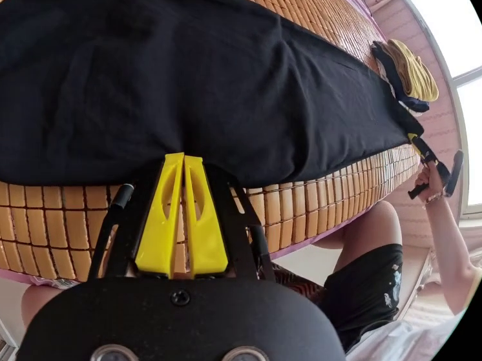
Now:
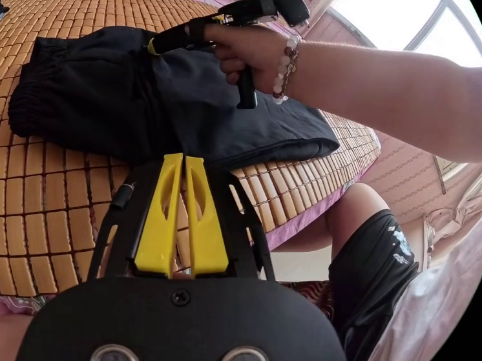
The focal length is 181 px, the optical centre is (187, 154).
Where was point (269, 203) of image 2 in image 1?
[293, 220]
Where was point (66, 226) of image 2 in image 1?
[85, 225]
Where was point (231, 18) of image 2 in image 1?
moved
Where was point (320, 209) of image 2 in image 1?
[341, 225]
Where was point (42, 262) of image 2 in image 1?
[62, 252]
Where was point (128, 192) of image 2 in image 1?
on the gripper
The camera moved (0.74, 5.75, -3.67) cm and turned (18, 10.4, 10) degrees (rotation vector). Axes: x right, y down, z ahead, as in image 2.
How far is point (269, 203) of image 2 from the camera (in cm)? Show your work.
Match in image 1: (293, 220)
Lens distortion: too large to triangulate
Depth by eye ≈ 22.7 cm
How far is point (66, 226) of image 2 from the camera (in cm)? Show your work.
Match in image 1: (85, 225)
Lens distortion: too large to triangulate
Depth by eye ≈ 13.6 cm
